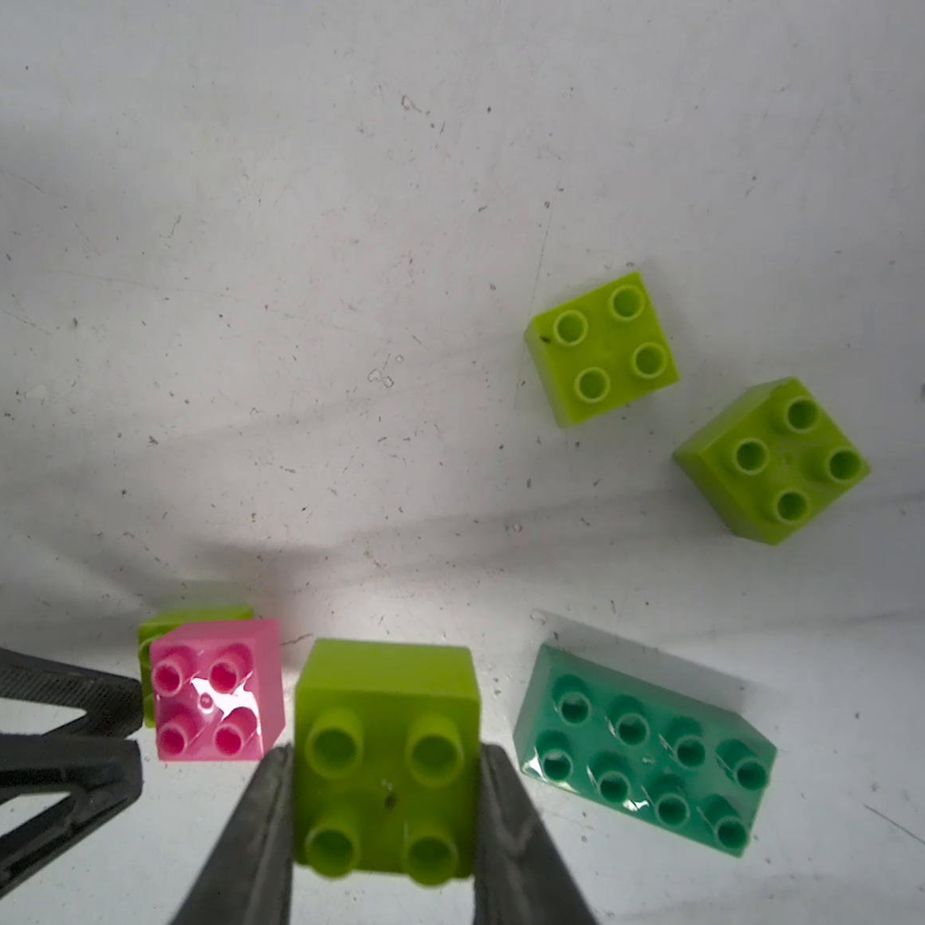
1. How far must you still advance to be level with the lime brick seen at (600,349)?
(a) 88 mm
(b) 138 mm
(a)
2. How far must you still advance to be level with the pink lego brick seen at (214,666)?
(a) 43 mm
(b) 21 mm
(a)
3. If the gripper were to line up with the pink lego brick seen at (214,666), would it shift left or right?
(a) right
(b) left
(b)
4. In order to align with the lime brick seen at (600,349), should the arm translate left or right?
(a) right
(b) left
(a)
